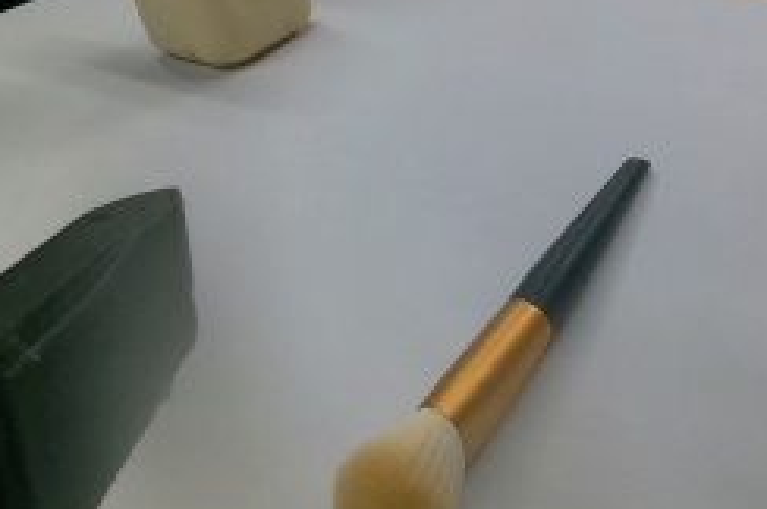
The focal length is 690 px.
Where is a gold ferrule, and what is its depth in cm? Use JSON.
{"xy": [476, 394], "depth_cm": 17.5}
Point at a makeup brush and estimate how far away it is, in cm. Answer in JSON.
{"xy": [400, 476], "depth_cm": 15.1}
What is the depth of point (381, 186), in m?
0.28
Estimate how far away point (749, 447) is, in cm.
17.2
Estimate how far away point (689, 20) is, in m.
0.37
